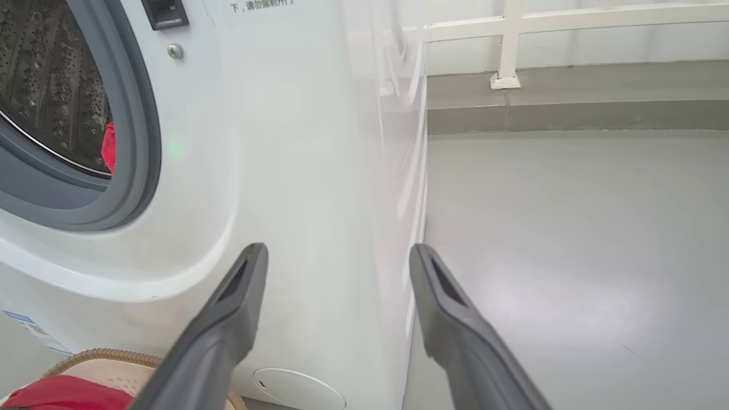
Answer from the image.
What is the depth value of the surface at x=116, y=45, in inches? 7.0 inches
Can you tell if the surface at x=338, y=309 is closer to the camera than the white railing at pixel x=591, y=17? yep
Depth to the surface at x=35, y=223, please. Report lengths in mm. 317 millimeters
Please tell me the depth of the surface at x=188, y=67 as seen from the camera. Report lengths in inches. 7.1 inches
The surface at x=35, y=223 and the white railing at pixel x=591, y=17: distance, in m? 1.061 meters
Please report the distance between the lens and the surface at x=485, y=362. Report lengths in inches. 2.6 inches
